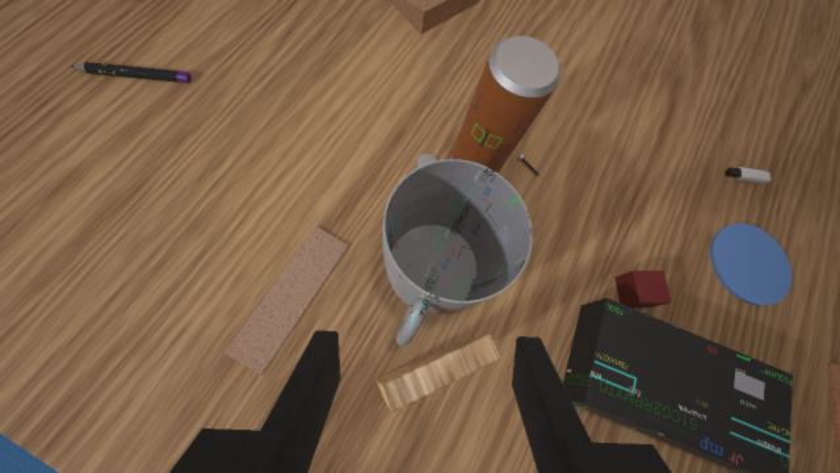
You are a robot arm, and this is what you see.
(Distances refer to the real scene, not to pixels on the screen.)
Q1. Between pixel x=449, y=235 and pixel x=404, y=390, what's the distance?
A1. 6.8 in.

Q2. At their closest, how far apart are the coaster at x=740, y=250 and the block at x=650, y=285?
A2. 3.1 in.

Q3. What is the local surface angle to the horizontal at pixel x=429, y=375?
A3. 0 deg.

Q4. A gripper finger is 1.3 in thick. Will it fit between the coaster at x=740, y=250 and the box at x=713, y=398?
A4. Yep.

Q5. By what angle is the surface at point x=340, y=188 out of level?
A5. 0 deg.

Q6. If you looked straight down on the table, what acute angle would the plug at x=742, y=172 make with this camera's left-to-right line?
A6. 5 deg.

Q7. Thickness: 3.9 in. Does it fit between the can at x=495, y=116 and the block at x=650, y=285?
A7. Yep.

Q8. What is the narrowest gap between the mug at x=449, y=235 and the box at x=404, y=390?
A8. 0.6 in.

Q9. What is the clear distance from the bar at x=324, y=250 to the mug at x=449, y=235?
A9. 1.5 in.

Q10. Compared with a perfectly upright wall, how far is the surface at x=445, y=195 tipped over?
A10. 4 deg.

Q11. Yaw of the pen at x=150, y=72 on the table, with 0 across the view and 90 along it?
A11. 1 deg.

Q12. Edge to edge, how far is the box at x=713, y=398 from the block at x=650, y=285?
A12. 0.5 in.

